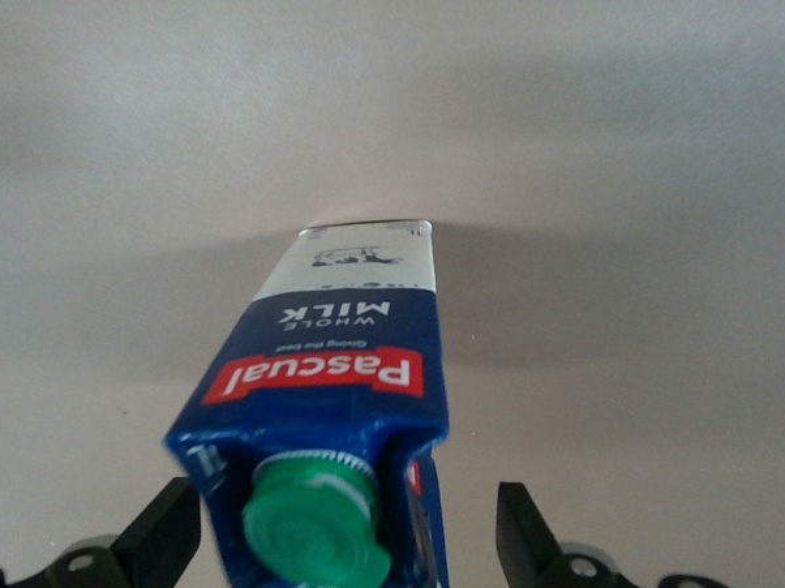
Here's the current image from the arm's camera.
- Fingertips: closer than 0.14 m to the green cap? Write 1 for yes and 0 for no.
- 1
